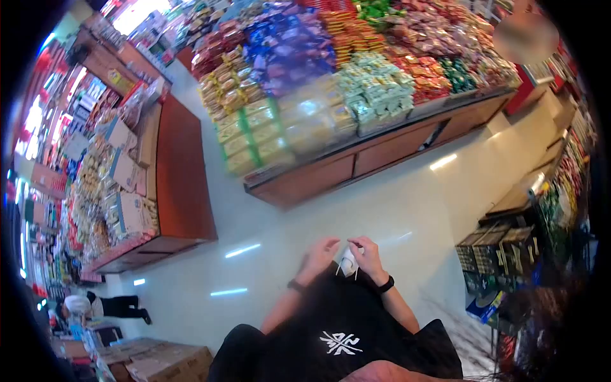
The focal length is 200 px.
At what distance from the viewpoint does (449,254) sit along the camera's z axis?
3.977 ft

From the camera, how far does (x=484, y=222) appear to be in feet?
3.697

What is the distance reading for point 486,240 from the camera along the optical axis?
2.781 feet

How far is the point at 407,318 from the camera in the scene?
389 mm

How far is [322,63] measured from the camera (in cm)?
71.7

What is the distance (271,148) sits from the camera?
77.3 cm

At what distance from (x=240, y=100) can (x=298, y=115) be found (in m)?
0.268

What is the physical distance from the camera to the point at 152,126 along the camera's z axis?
1173mm

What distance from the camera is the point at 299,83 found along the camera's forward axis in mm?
718

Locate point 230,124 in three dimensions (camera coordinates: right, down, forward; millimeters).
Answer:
(-312, -278, 734)

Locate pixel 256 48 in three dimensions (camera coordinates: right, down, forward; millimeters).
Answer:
(-199, -584, 624)

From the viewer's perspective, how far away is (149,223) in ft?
3.140

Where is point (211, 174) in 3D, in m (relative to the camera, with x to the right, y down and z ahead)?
(-1.028, -0.184, 1.951)
